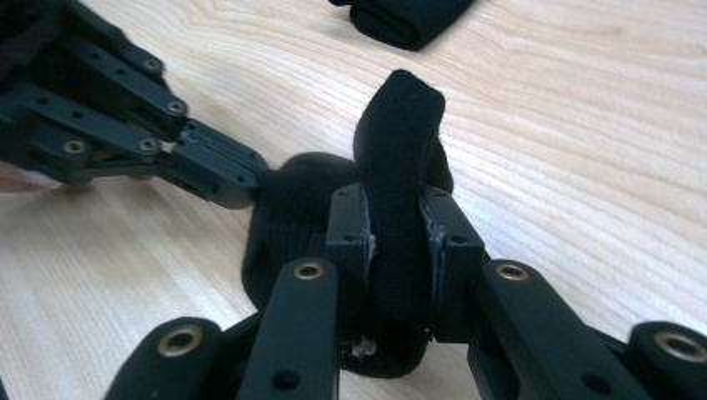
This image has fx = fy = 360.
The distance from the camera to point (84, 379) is 15.4 cm.
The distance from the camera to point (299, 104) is 22.8 cm.
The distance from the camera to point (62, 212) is 21.0 cm.
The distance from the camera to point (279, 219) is 13.2 cm.
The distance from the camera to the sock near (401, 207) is 9.2 cm.
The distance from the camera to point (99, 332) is 16.5 cm.
